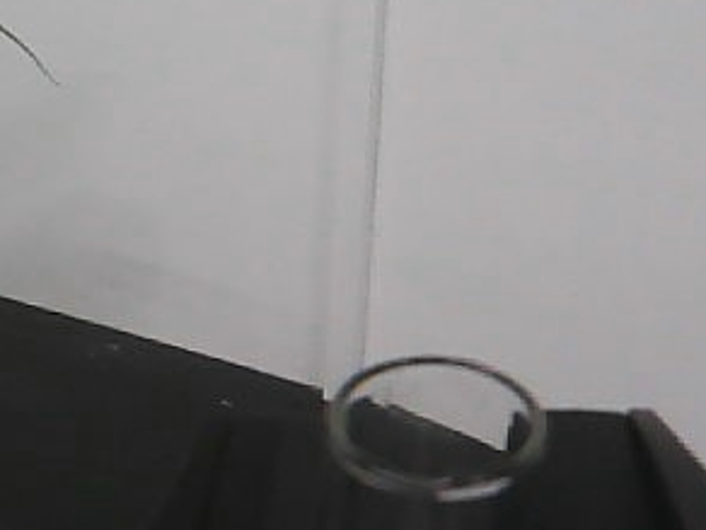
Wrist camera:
1. Order the spot at (122, 85) and the spot at (608, 480) by distance to the camera: which is closest?
The spot at (608, 480).
2. Tell me which of the spot at (375, 114) and the spot at (201, 356) is more distant from the lens.
The spot at (201, 356).
3. In terms of depth, which comes first from the camera: the spot at (170, 511) or the spot at (141, 279)?
The spot at (170, 511).
4. What's the distance from my viewpoint to the spot at (8, 204)? Use meters.
1.026 meters.
5. Give the 3D distance separating the spot at (608, 480) and the spot at (122, 85). Use meters.
0.869 meters.
